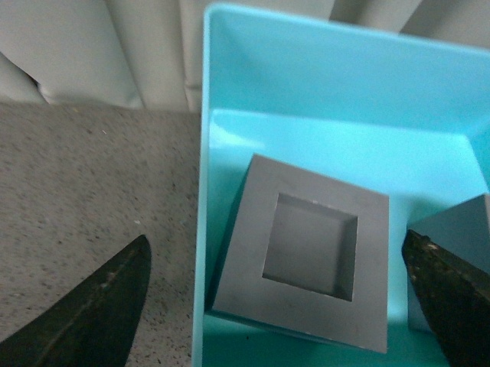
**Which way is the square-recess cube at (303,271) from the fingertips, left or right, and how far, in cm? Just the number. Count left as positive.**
-2.2

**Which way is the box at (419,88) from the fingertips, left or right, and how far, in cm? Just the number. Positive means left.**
-14.9

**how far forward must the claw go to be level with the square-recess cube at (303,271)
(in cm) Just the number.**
4.1

